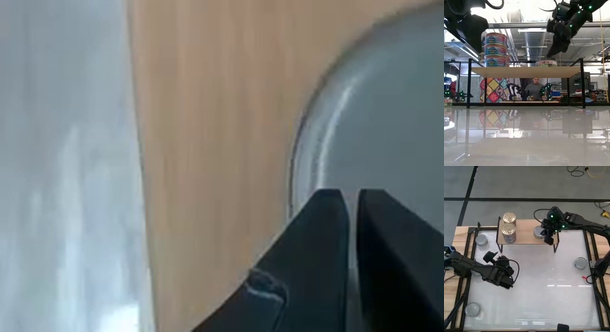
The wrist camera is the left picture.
* **camera depth of the spot at pixel column 62, row 219:** 32.3 centimeters
* **camera depth of the spot at pixel column 262, row 201:** 16.2 centimeters
* **camera depth of the spot at pixel column 60, row 221:** 32.3 centimeters
* **camera depth of the spot at pixel column 130, row 173:** 32.6 centimeters
* **camera depth of the spot at pixel column 220, row 130:** 16.9 centimeters
* **camera depth of the spot at pixel column 226, row 320:** 6.6 centimeters
* **estimated depth of the spot at pixel column 74, row 36:** 35.0 centimeters
